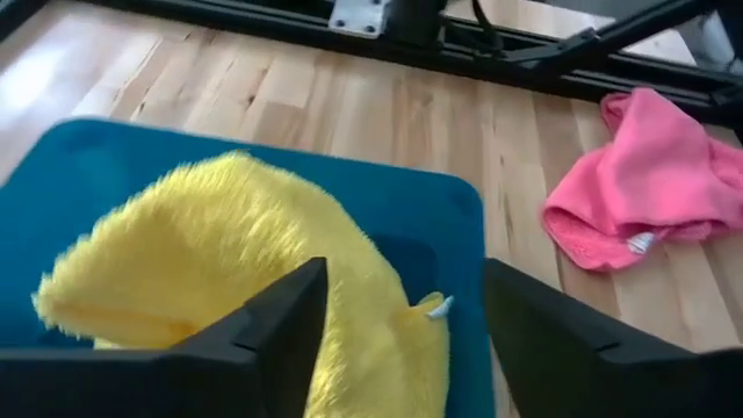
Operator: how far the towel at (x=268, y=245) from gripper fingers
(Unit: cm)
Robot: 6.2 centimetres
